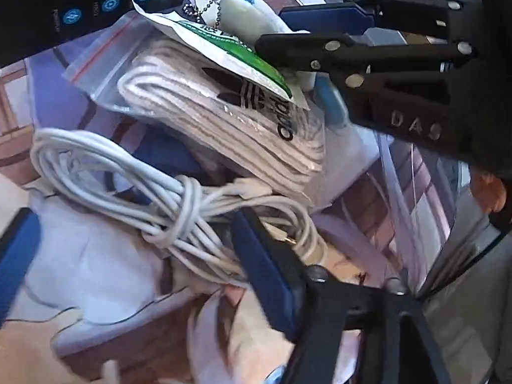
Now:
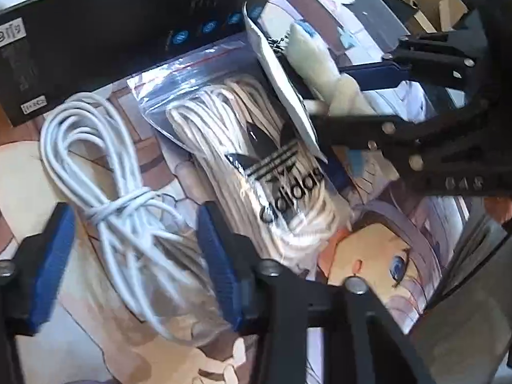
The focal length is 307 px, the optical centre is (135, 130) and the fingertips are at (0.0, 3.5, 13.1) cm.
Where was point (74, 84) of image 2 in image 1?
out of view
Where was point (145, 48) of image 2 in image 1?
[33, 31]
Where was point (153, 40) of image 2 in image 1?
[41, 22]
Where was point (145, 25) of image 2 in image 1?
[21, 5]
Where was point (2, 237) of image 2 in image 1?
out of view
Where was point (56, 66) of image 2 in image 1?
out of view
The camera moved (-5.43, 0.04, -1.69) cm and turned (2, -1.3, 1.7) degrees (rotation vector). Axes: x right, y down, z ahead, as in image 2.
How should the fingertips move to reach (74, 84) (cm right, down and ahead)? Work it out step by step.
Same point in image 1: out of view, so can't triangulate
Depth: about 14.9 cm
Right of the camera = (x - centre x) * depth / focal length = (74 - 135) * 14.9 / 307 = -3.0 cm
Down from the camera = (y - centre y) * depth / focal length = (84 - 130) * 14.9 / 307 = -2.2 cm
Offset = (right, down, depth) - fingertips = (-3.0, -2.2, 14.9) - (0.0, 3.5, 13.1) = (-3.0, -5.7, 1.8) cm
Is that point where the fingertips would close? no
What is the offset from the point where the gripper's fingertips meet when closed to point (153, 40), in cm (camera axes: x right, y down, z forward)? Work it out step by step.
Same point in image 1: (41, 22)
Lens distortion: too large to triangulate
Depth: about 15.2 cm
Right of the camera = (x - centre x) * depth / focal length = (153 - 135) * 15.2 / 307 = 0.9 cm
Down from the camera = (y - centre y) * depth / focal length = (40 - 130) * 15.2 / 307 = -4.5 cm
Offset = (right, down, depth) - fingertips = (0.9, -4.5, 15.2) - (0.0, 3.5, 13.1) = (0.9, -8.0, 2.1) cm
Is that point where the fingertips would close? no
